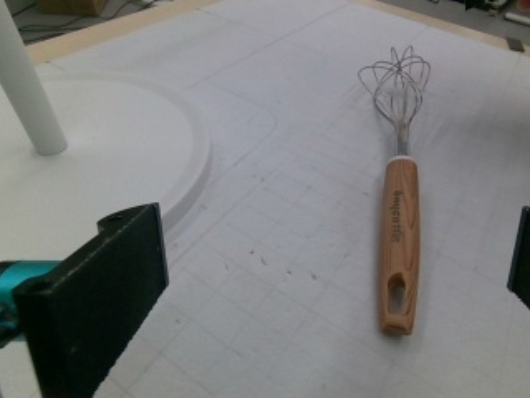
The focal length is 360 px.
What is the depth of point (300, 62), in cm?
39.3
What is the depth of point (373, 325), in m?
0.188
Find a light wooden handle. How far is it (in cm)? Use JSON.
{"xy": [399, 237], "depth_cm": 20.6}
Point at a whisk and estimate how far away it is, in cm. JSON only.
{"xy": [395, 78], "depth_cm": 39.0}
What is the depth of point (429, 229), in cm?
24.0
